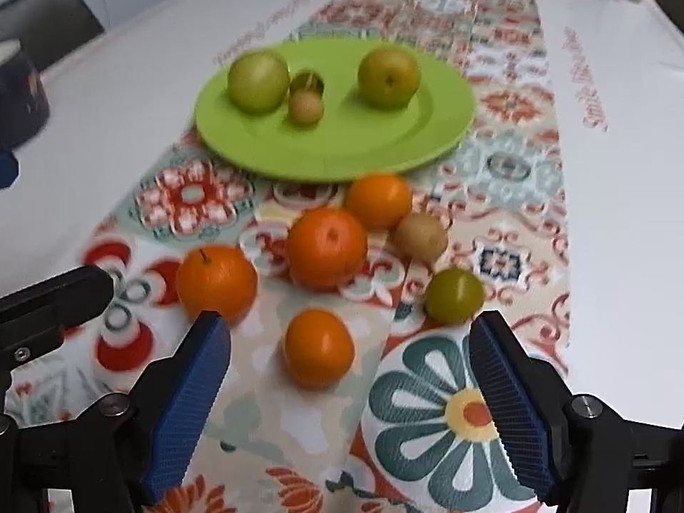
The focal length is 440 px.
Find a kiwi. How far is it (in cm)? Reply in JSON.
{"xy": [420, 237], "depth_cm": 22.5}
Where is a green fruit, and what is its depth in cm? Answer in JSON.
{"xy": [455, 294], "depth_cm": 19.8}
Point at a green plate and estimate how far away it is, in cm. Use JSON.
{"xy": [415, 135], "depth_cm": 30.8}
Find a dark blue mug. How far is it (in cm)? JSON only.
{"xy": [1, 96], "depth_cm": 29.7}
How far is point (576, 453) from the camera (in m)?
0.068
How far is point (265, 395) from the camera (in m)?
0.183
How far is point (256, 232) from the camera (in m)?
0.257
